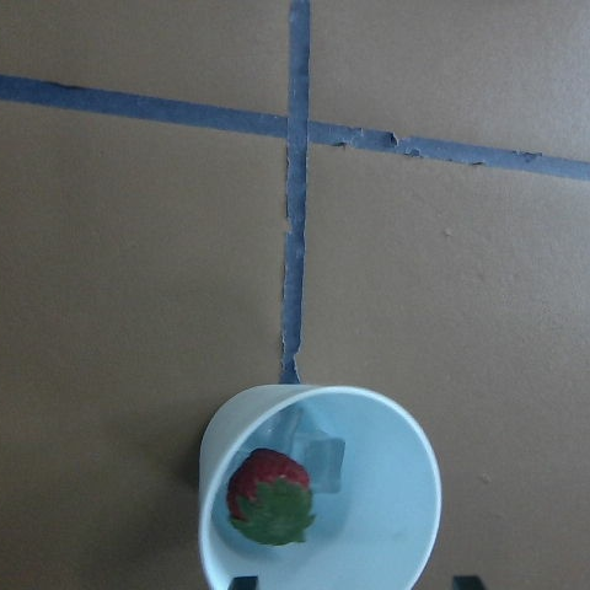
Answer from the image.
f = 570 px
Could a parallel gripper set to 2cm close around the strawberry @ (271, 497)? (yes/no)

no

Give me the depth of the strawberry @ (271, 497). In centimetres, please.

Looks like 22cm.

